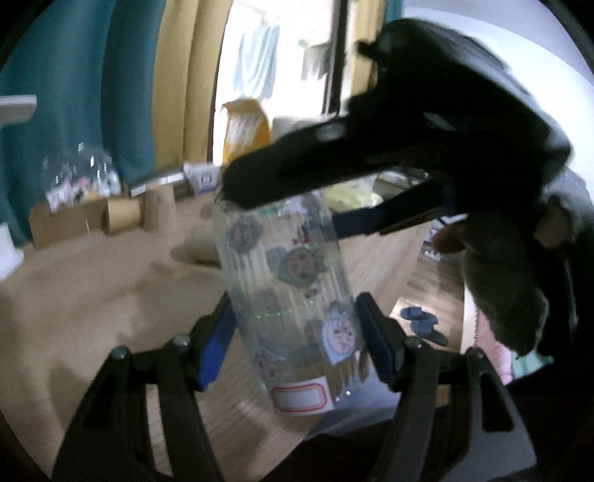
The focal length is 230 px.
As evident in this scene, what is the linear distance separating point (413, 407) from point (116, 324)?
274 mm

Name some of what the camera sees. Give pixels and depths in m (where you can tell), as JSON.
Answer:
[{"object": "wooden table", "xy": [93, 289]}, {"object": "cup", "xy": [290, 282], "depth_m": 0.089}]

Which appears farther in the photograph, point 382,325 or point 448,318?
point 448,318

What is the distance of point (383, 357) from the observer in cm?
7.4

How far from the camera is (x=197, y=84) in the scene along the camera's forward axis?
44.5 cm

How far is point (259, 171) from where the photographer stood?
61mm

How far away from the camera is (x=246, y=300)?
8.8 centimetres

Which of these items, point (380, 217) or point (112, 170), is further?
point (112, 170)

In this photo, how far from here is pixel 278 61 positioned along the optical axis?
4.361 feet

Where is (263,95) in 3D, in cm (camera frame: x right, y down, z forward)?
(-23.4, -107.7, 142.5)

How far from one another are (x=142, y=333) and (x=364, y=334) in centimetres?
21.9

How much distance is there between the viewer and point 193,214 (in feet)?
1.527

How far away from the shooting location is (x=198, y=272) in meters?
0.296

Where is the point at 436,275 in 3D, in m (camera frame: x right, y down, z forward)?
(1.145, 0.279, 1.579)

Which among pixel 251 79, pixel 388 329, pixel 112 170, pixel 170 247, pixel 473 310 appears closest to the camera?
pixel 388 329

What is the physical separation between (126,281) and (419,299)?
1.513 m

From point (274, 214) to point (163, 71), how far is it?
545 mm

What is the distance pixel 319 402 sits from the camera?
7.3 cm
